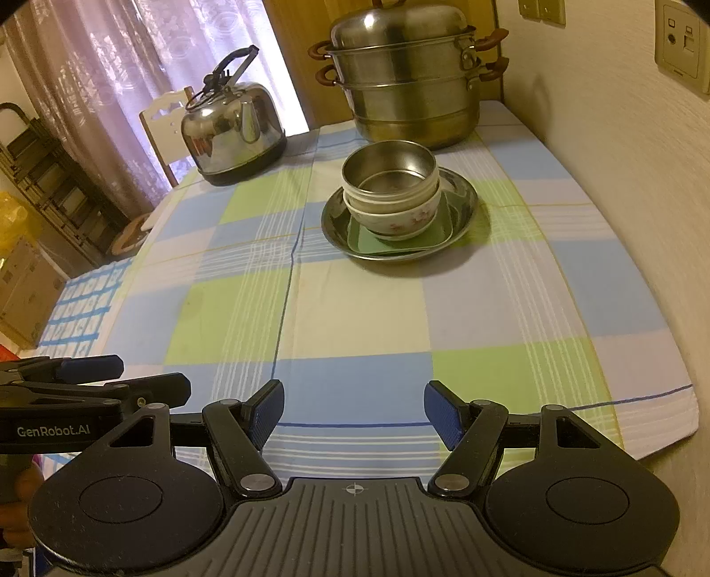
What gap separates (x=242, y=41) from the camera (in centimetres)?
112.5

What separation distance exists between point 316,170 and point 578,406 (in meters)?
0.57

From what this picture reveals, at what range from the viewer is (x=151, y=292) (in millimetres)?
500

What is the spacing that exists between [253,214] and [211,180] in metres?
0.21

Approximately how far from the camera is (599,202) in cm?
37.9

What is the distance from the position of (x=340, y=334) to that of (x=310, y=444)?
0.12 m

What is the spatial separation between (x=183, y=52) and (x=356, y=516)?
6.126ft

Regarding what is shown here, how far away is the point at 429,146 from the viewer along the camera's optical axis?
20.84 inches

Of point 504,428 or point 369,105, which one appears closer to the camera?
point 504,428

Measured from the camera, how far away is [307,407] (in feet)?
1.04

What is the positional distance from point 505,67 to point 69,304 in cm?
177.4

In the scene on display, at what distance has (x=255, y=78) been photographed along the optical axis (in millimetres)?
1286

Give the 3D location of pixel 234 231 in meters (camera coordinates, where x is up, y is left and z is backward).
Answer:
(0.133, 0.207, -0.544)

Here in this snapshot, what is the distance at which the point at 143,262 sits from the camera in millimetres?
568

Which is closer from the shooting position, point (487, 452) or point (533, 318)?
point (487, 452)

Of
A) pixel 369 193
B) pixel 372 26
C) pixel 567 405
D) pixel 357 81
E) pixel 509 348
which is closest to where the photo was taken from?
pixel 567 405

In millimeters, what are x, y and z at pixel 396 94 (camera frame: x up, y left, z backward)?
(348, -70, -459)

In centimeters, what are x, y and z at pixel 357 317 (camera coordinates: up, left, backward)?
(-1.1, -0.5, -36.8)

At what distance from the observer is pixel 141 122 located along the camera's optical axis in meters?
1.33

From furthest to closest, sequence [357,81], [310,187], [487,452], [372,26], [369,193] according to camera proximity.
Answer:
[310,187] → [357,81] → [372,26] → [369,193] → [487,452]

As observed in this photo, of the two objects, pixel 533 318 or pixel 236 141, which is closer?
pixel 533 318

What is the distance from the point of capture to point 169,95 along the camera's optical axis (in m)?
1.25

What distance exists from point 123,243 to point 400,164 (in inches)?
82.94
